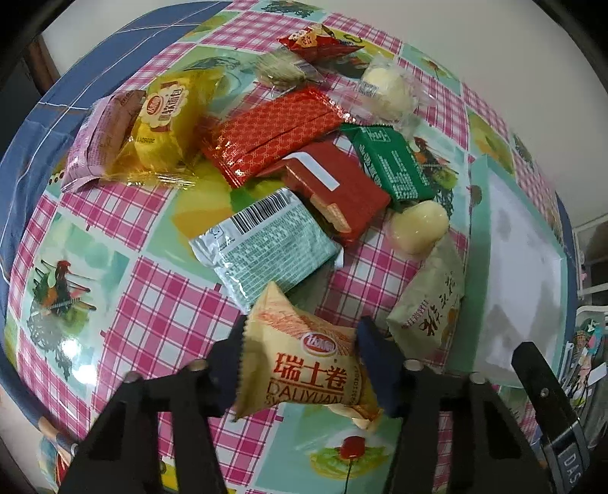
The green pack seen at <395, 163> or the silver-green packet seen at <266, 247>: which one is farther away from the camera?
The green pack.
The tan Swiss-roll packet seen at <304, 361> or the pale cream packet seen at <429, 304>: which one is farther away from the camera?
The pale cream packet.
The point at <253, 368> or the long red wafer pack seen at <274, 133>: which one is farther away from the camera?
The long red wafer pack seen at <274, 133>.
